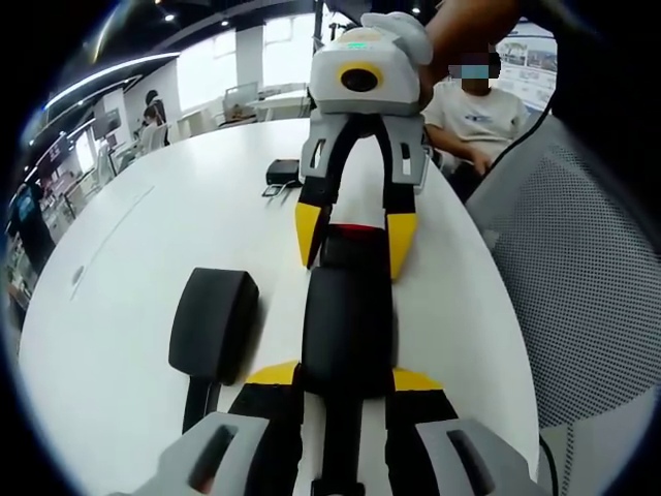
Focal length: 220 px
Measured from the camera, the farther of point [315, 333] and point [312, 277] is point [312, 277].
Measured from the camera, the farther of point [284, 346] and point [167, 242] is point [167, 242].
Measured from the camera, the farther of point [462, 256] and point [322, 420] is point [462, 256].
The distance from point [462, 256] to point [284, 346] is 7.0 inches.
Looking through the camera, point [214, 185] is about 11.0 inches away.
